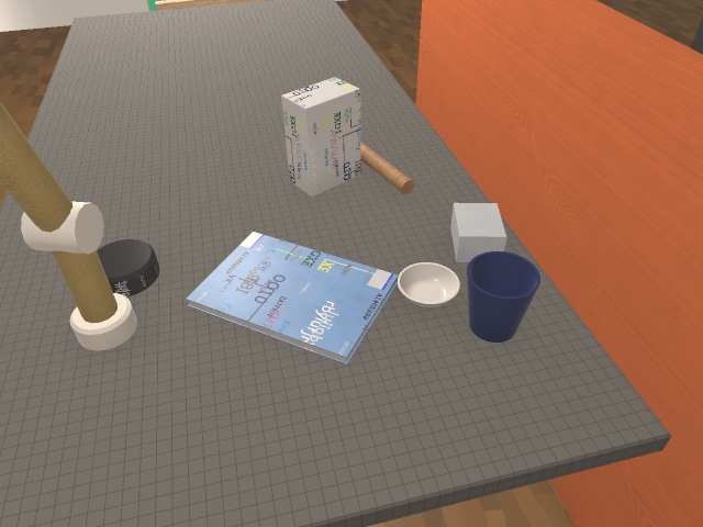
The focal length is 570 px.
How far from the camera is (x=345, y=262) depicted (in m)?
0.754

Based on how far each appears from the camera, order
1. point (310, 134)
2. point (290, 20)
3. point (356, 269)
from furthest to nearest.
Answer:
point (290, 20)
point (310, 134)
point (356, 269)

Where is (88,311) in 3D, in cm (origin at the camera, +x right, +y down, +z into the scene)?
(-29.4, 5.3, 63.5)

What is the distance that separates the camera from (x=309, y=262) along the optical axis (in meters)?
0.756

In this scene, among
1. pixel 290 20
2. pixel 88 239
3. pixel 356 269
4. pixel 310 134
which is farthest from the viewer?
pixel 290 20

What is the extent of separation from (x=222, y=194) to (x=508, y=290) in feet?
1.560

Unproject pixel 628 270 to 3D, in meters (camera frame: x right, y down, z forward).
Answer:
(0.513, 0.013, 1.052)

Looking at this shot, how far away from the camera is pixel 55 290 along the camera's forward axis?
2.433 ft

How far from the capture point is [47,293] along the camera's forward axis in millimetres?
737

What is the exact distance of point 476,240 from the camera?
746 mm

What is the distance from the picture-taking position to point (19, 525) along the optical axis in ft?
1.663

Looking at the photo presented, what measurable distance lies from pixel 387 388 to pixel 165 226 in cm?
43.3

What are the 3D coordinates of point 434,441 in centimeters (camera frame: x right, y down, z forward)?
(8.2, 17.7, 56.4)

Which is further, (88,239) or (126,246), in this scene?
(126,246)

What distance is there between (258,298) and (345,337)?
0.127m

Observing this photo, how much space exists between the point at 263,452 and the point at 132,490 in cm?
12.3

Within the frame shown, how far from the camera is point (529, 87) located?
127.9cm

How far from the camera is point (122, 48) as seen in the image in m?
1.412

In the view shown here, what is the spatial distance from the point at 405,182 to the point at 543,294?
0.917 ft

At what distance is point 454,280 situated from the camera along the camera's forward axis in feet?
2.349

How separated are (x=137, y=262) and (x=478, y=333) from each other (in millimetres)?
433

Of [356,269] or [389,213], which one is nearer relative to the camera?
[356,269]
